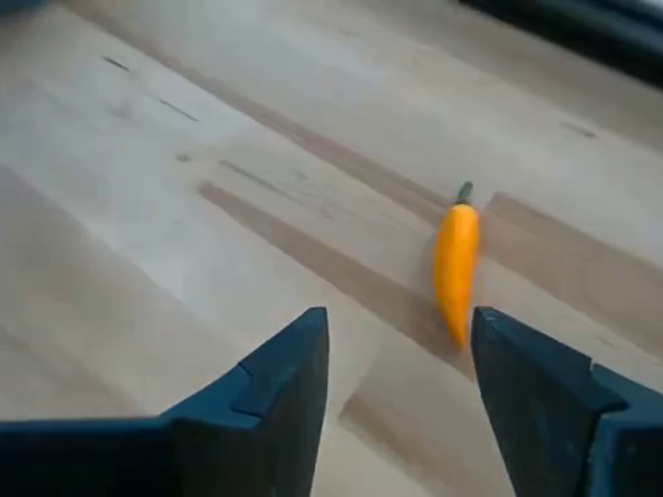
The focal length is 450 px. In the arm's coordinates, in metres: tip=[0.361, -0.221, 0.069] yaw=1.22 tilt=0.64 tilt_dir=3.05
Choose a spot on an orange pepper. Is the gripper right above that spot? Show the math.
Orange pepper: pixel (455, 262)
Going straight down, the gripper lands at: (430, 340)
Offset right in the picture ≈ 0.011 m
Offset up in the picture ≈ 0.028 m
Picture right, in the arm's axes = (cos(yaw), sin(yaw)) = (cos(1.22), sin(1.22)) = (0.344, 0.939)
Picture up, in the arm's axes = (-sin(yaw), cos(yaw)) = (-0.939, 0.344)
Move = offset right · picture right + offset up · picture up = 0.011 · (0.344, 0.939) + 0.028 · (-0.939, 0.344) = (-0.023, 0.020) m
Goal = tip + move = (0.361, -0.221) + (-0.023, 0.020) = (0.338, -0.201) m
Distance to move = √((-0.023)² + 0.020²) = 0.030 m
Lined up (within 0.02 m)? 0.030 ≥ 0.02, so no
